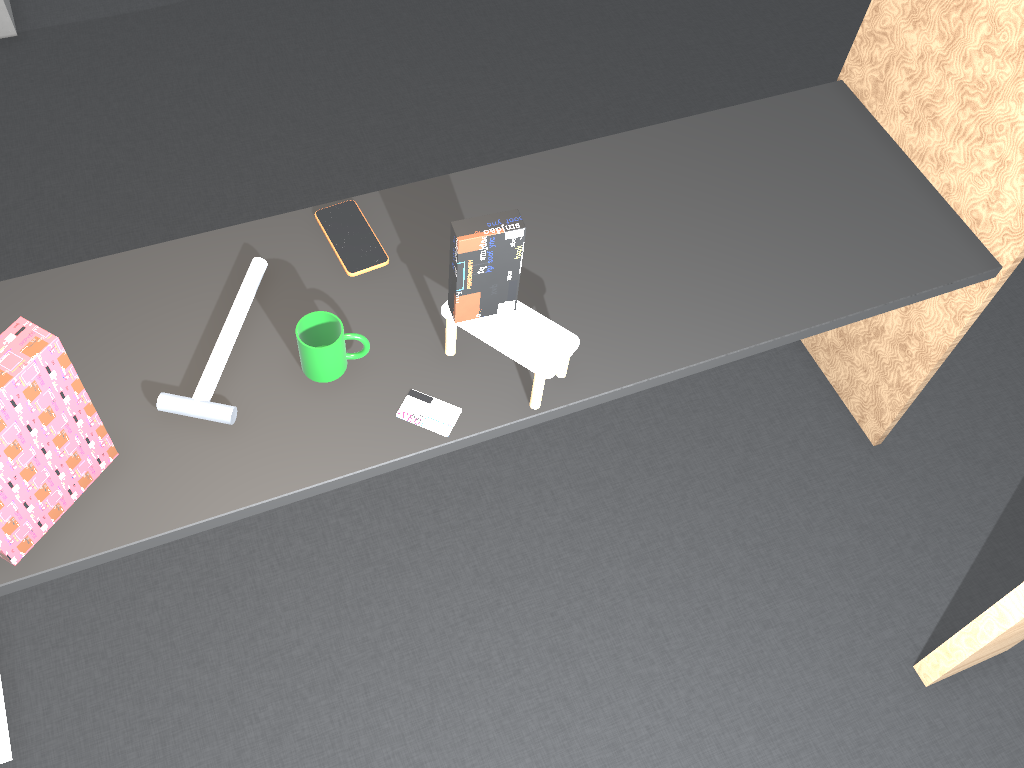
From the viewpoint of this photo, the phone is 5.4 ft away.
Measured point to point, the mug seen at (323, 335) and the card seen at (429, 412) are 0.7 ft apart.
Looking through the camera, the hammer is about 4.8 ft away.
